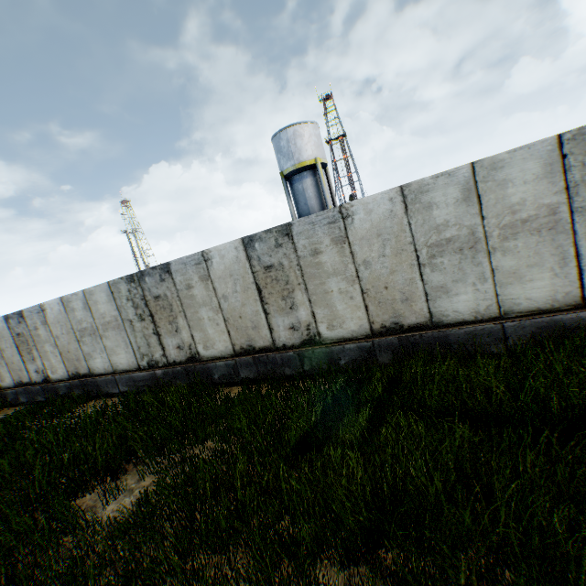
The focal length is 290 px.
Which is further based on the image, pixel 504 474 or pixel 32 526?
pixel 32 526

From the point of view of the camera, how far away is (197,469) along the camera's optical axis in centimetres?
448

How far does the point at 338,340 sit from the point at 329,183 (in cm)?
2202

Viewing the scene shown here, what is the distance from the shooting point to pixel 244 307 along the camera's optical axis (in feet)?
24.5

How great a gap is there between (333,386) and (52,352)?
10.9 m

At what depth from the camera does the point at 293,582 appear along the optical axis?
9.54 ft

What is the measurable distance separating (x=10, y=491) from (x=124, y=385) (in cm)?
410

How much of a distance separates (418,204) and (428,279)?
1475 mm

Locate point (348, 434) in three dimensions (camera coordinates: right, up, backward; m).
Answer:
(0.80, -2.04, -4.23)

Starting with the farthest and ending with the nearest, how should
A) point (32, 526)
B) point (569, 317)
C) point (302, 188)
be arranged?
point (302, 188) → point (569, 317) → point (32, 526)

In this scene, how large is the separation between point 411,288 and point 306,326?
2.50m

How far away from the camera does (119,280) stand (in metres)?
8.78

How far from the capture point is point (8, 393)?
1244 cm

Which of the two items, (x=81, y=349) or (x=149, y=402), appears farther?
(x=81, y=349)

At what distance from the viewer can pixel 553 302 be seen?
206 inches

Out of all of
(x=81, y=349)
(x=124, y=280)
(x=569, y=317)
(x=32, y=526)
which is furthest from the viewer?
(x=81, y=349)

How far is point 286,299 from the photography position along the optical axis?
703 cm

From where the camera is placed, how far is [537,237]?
5102 mm

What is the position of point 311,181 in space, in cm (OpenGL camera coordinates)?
(153, 907, -2388)

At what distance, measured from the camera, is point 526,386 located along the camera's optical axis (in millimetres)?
3879

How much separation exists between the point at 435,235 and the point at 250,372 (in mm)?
5491

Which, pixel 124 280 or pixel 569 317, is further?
pixel 124 280

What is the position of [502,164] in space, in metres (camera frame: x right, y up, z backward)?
(3.60, 2.21, -5.04)
